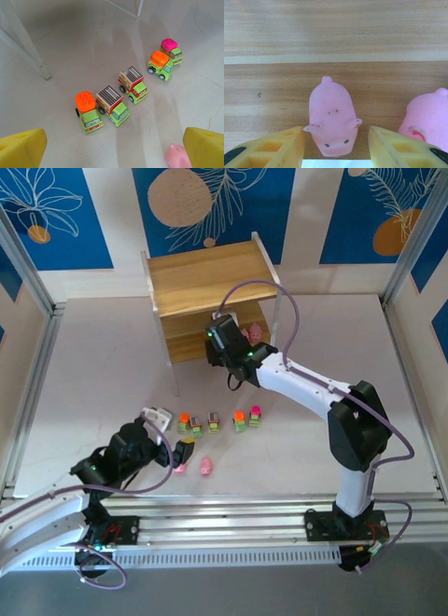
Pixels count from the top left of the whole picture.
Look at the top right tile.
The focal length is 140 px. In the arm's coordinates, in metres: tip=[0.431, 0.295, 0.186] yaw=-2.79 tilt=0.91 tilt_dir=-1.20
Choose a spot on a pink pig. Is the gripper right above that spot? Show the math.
Pink pig: pixel (332, 115)
Spot straight below the gripper: (337, 133)
Gap right in the picture ≈ -0.003 m
Gap up in the picture ≈ 0.006 m
Picture right, in the arm's axes = (cos(yaw), sin(yaw)) = (cos(-2.79), sin(-2.79)) = (-0.939, -0.344)
Picture up, in the arm's axes = (-sin(yaw), cos(yaw)) = (0.344, -0.939)
Move = gap right · picture right + gap up · picture up = -0.003 · (-0.939, -0.344) + 0.006 · (0.344, -0.939) = (0.005, -0.005) m
Target = tip + move = (0.431, 0.295) + (0.005, -0.005) = (0.436, 0.290) m
Length of the move = √(0.005² + (-0.005)²) = 0.007 m
Lined up (within 0.02 m)? 0.007 < 0.02, so yes
